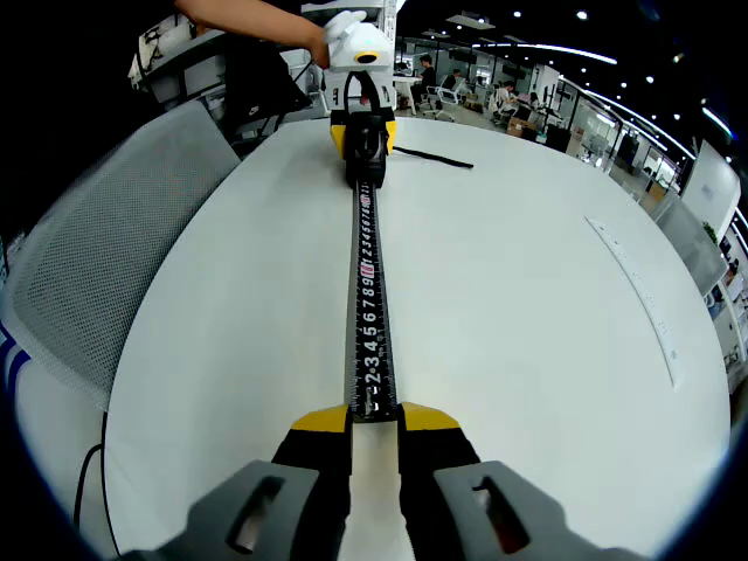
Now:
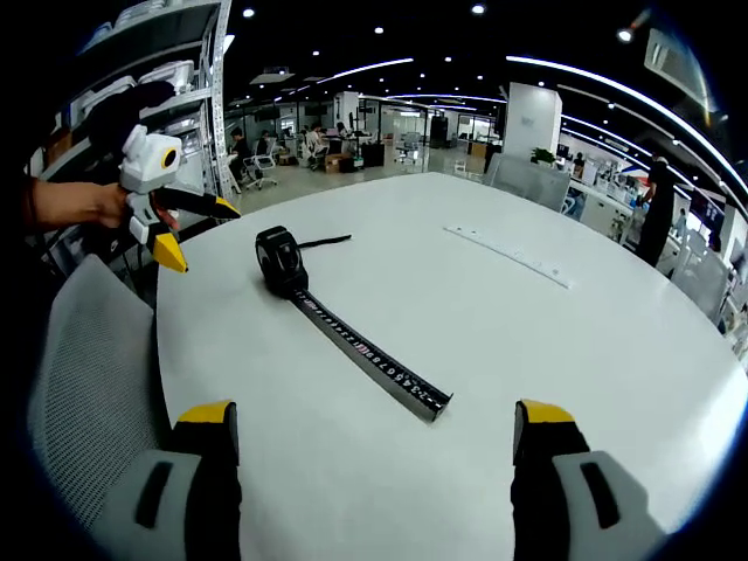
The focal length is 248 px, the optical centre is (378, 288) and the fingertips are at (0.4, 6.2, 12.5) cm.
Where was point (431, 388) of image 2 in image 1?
[388, 375]
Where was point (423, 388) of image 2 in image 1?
[381, 368]
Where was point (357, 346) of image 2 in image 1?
[364, 264]
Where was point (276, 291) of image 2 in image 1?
[348, 178]
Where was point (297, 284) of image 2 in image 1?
[368, 177]
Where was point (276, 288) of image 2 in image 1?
[349, 174]
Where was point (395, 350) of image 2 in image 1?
[401, 293]
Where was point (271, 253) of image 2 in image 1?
[353, 133]
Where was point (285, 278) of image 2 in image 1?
[358, 166]
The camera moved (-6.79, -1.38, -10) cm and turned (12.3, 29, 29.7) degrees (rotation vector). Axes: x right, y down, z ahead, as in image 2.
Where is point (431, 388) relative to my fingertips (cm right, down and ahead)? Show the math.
Match in image 1: (388, 375)
Lens distortion: small
Without the rotation = (388, 375) rotated by (-12.3, -29, -29.7) degrees = (322, 463)
Parallax in x = 322 - 431 = -109 px
Pixels from centre = 322 - 378 = -56 px
Depth = (focal length × move right - pixels from centre × move ahead) / parallax = (248 × (-6.79) - (-56) × (-10)) / (-109) = (-1683.92 - 560) / (-109) = -2243.92 / (-109) = 20.6 cm
Right of the camera ≈ 4.8 cm
Down from the camera ≈ 9.0 cm
From the fingertips = (right, down, depth) - fingertips = (4.8, 9.0, 20.6) - (0.4, 6.2, 12.5) = (4.4, 2.8, 8.1) cm
If I closed now, would that point be between the fingertips? no
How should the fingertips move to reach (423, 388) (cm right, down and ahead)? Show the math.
Match in image 1: (381, 368)
Lens distortion: small
Without the rotation = (381, 368) rotated by (-12.3, -29, -29.7) degrees = (310, 462)
Parallax in x = 310 - 423 = -113 px
Pixels from centre = 310 - 378 = -68 px
Depth = (focal length × move right - pixels from centre × move ahead) / parallax = (248 × (-6.79) - (-68) × (-10)) / (-113) = (-1683.92 - 680) / (-113) = -2363.92 / (-113) = 20.9 cm
Right of the camera ≈ 4.1 cm
Down from the camera ≈ 9.1 cm
From the fingertips = (right, down, depth) - fingertips = (4.1, 9.1, 20.9) - (0.4, 6.2, 12.5) = (3.7, 2.9, 8.4) cm
If I closed now, would that point be between the fingertips? no
